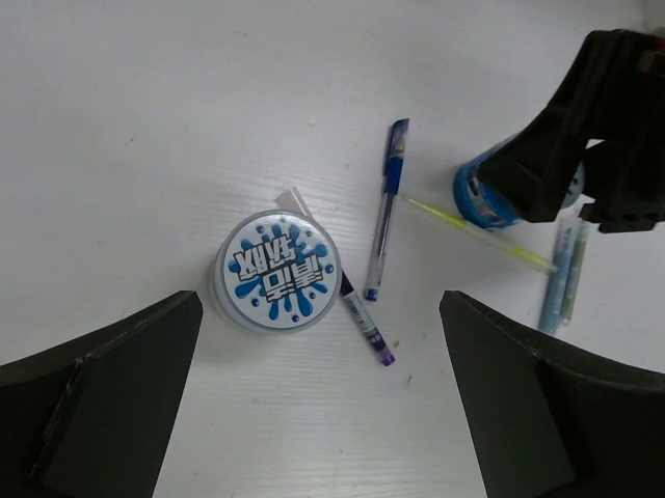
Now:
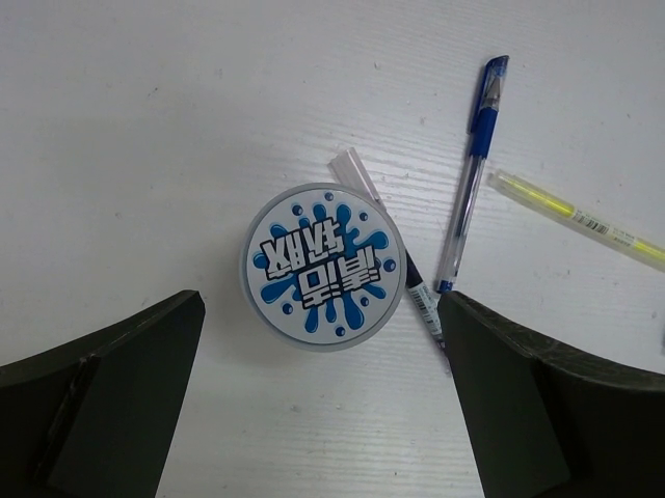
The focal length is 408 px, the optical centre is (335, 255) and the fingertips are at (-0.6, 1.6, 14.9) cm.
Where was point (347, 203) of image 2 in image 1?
[296, 224]
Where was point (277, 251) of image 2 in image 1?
[246, 260]
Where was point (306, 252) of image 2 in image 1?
[268, 260]
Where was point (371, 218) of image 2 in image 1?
[314, 234]
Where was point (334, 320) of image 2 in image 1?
[290, 309]
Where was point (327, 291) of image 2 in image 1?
[284, 288]
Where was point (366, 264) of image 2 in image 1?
[312, 268]
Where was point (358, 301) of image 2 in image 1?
[308, 295]
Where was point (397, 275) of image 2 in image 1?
[335, 275]
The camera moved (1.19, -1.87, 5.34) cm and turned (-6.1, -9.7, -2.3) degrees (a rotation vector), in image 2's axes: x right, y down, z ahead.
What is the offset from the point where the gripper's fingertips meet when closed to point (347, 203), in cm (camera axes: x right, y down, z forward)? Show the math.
In image 1: (296, 224)
Lens distortion: small
Corrected for the turn = (296, 224) rotated by (6.1, 9.7, 2.3) degrees = (367, 180)
Disparity in y = 180 - 203 = -23 px
Pixels from centre = 180 - 255 = -75 px
Depth = (focal length * move down - pixels from centre * move ahead) / disparity = (408 * (-1.87) - (-75) * 5.34) / (-23) = (-762.96 - (-400.5)) / (-23) = -362.46 / (-23) = 15.8 cm
Right of the camera = (x - centre x) * depth / focal length = (347 - 335) * 15.8 / 408 = 0.5 cm
Down from the camera = (y - centre y) * depth / focal length = (203 - 255) * 15.8 / 408 = -2.0 cm
From the fingertips = (right, down, depth) - fingertips = (0.5, -2.0, 15.8) - (-0.6, 1.6, 14.9) = (1.1, -3.6, 0.9) cm
Would the fingertips close on that exact spot? no
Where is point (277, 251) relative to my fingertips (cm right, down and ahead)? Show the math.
In image 1: (246, 260)
Lens distortion: small
Corrected for the turn = (246, 260) rotated by (6.1, 9.7, 2.3) degrees = (317, 215)
Disparity in x = 317 - 277 = 40 px
Pixels from centre = 317 - 335 = -18 px
Depth = (focal length * move right - pixels from centre * move ahead) / disparity = (408 * 1.19 - (-18) * 5.34) / 40 = (485.52 - (-96.12)) / 40 = 581.64 / 40 = 14.5 cm
Right of the camera = (x - centre x) * depth / focal length = (277 - 335) * 14.5 / 408 = -2.1 cm
Down from the camera = (y - centre y) * depth / focal length = (251 - 255) * 14.5 / 408 = -0.1 cm
From the fingertips = (right, down, depth) - fingertips = (-2.1, -0.1, 14.5) - (-0.6, 1.6, 14.9) = (-1.5, -1.7, -0.4) cm
Would the fingertips close on that exact spot? maybe
